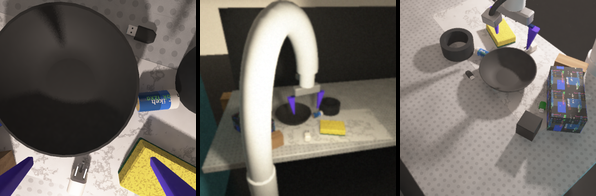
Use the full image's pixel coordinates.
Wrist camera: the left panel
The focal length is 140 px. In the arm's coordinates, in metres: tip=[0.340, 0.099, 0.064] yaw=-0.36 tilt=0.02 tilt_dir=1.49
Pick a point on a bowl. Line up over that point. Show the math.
Bowl: pixel (62, 79)
Spot straight below the gripper: (94, 135)
Error right in the picture ≈ -0.045 m
Error up in the picture ≈ 0.072 m
Picture right, in the arm's axes = (cos(yaw), sin(yaw)) = (cos(-0.36), sin(-0.36)) = (0.936, -0.352)
Picture up, in the arm's axes = (-sin(yaw), cos(yaw)) = (0.352, 0.936)
Move = error right · picture right + error up · picture up = -0.045 · (0.936, -0.352) + 0.072 · (0.352, 0.936) = (-0.017, 0.083) m
Target = tip + move = (0.340, 0.099) + (-0.017, 0.083) = (0.323, 0.182) m
Length of the move = √((-0.017)² + 0.083²) = 0.085 m
Lined up to begin with (within 0.02 m)? 0.085 ≥ 0.02, so no
